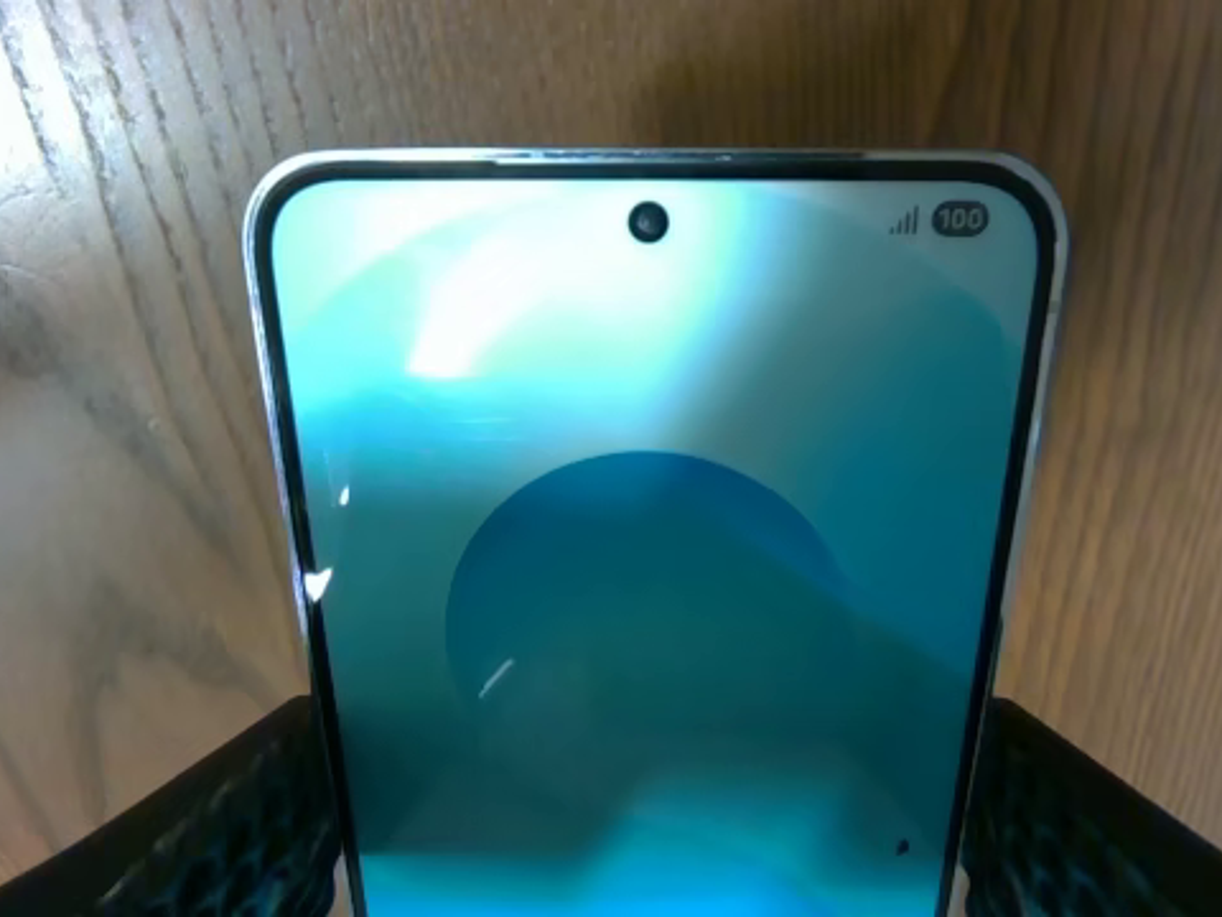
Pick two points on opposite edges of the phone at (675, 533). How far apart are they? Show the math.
Actual span ≈ 6.9 cm
Opposite edges: (291, 533), (1014, 533)
Span in pixels = 1014 - 291 = 723 px
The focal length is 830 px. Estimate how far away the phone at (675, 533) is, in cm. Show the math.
Distance = focal length * actual span / span in pixels = 830 * 6.9 / 723 = 7.9 cm
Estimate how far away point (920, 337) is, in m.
0.072
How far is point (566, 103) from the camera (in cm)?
17.3
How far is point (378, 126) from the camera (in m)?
0.168
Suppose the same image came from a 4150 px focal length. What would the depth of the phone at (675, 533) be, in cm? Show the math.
Distance = focal length * actual span / span in pixels = 4150 * 6.9 / 723 = 39.6 cm
